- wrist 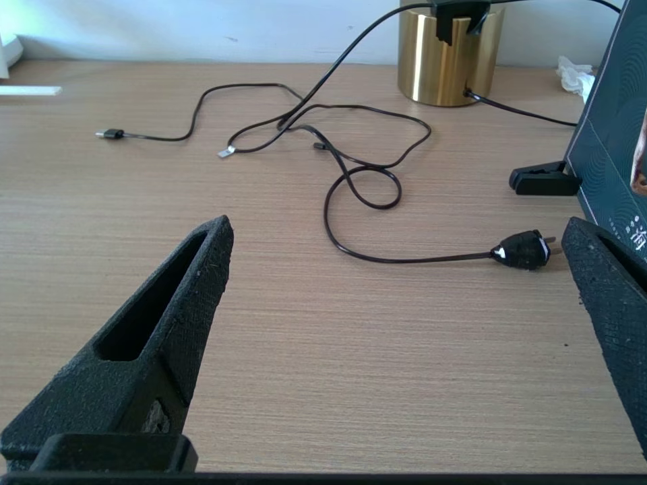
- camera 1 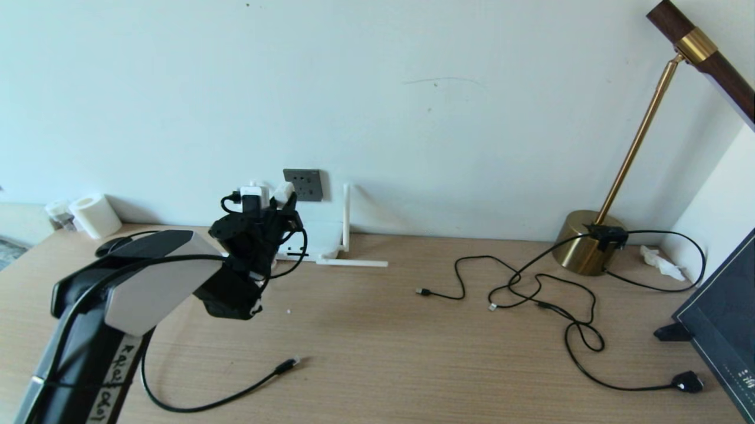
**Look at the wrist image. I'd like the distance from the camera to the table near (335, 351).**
Approximately 31 cm

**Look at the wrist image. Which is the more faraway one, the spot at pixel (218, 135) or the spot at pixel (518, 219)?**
The spot at pixel (218, 135)

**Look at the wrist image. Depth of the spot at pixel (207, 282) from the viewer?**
Approximately 10 cm

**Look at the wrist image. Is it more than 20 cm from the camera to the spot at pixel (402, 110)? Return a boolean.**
True

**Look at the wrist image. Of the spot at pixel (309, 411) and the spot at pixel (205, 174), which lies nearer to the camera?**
The spot at pixel (309, 411)

